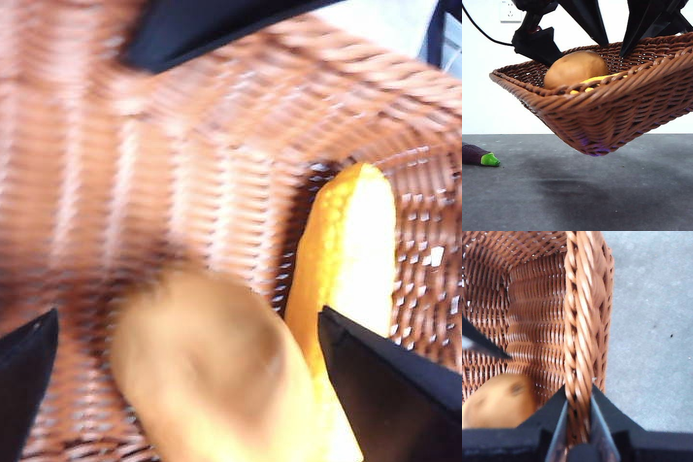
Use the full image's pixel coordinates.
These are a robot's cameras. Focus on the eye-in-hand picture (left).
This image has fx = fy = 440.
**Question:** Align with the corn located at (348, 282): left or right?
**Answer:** right

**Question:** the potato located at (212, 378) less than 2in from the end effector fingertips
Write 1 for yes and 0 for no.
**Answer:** 1

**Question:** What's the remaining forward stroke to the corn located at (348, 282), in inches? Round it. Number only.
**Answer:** 2

